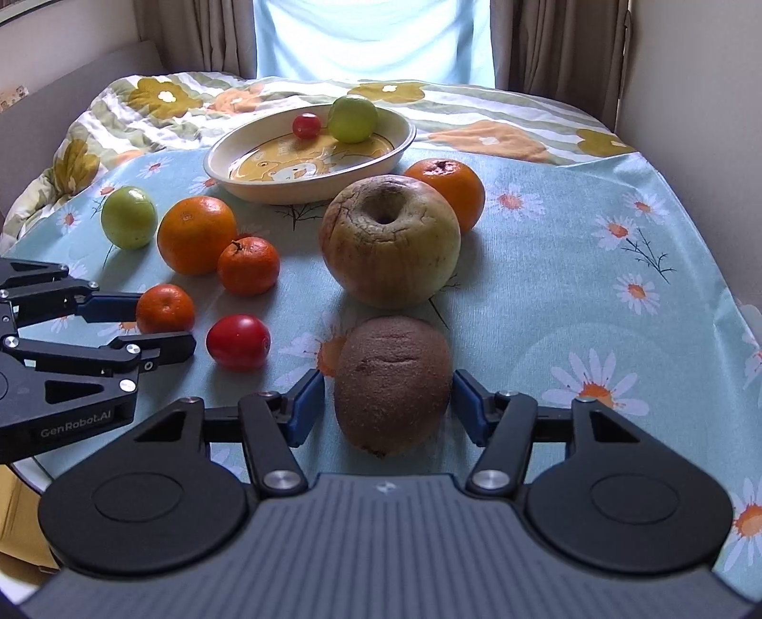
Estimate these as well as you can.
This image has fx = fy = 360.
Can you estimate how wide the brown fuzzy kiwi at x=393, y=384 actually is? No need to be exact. Close to 4 centimetres.
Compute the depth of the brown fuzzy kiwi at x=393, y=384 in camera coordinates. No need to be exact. The camera is 12 centimetres from the brown fuzzy kiwi at x=393, y=384.
